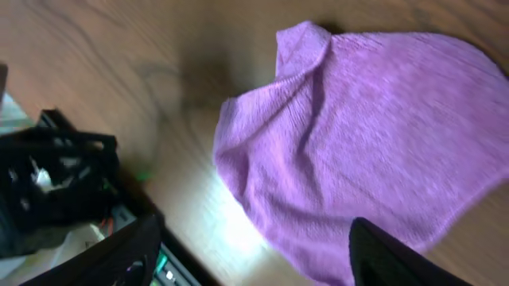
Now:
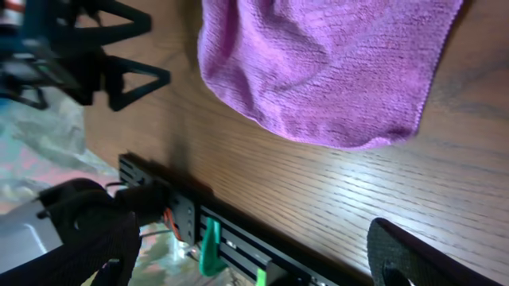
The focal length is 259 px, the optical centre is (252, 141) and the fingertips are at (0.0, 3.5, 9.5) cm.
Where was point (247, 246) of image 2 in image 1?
[184, 281]
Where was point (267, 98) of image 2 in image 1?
[261, 201]
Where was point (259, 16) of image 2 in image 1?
[293, 153]
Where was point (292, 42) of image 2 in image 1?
[305, 182]
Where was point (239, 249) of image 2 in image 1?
[177, 282]
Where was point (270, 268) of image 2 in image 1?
out of view
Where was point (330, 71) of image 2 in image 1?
[320, 221]
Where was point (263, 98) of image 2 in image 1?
[257, 198]
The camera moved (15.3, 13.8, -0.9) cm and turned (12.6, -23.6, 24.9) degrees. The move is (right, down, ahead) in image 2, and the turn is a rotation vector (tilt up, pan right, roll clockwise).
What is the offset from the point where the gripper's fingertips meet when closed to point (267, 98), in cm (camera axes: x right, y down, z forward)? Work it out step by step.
Match in image 1: (261, 201)
Lens distortion: small
Without the rotation = (261, 201) rotated by (-12.6, 23.6, -24.9) degrees = (425, 239)
Parallax in x = 425 - 267 = 158 px
Pixels from centre = 425 - 252 = 173 px
Depth = (focal length · move right - pixels from centre · move ahead) / parallax = (259 · 15.3 - 173 · (-0.9)) / 158 = (3962.7 - (-155.7)) / 158 = 4118.4 / 158 = 26.1 cm
Right of the camera = (x - centre x) · depth / focal length = (267 - 252) · 26.1 / 259 = 1.5 cm
Down from the camera = (y - centre y) · depth / focal length = (98 - 141) · 26.1 / 259 = -4.3 cm
From the fingertips = (right, down, depth) - fingertips = (1.5, -4.3, 26.1) - (0.0, 3.5, 9.5) = (1.5, -7.8, 16.6) cm
Between the fingers? no
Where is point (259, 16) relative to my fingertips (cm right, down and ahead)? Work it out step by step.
Match in image 1: (293, 153)
Lens distortion: small
Without the rotation = (293, 153) rotated by (-12.6, 23.6, -24.9) degrees = (433, 169)
Parallax in x = 433 - 259 = 174 px
Pixels from centre = 433 - 252 = 181 px
Depth = (focal length · move right - pixels from centre · move ahead) / parallax = (259 · 15.3 - 181 · (-0.9)) / 174 = (3962.7 - (-162.9)) / 174 = 4125.6 / 174 = 23.7 cm
Right of the camera ≈ 0.7 cm
Down from the camera ≈ -11.6 cm
From the fingertips = (right, down, depth) - fingertips = (0.7, -11.6, 23.7) - (0.0, 3.5, 9.5) = (0.7, -15.1, 14.2) cm
Between the fingers? no
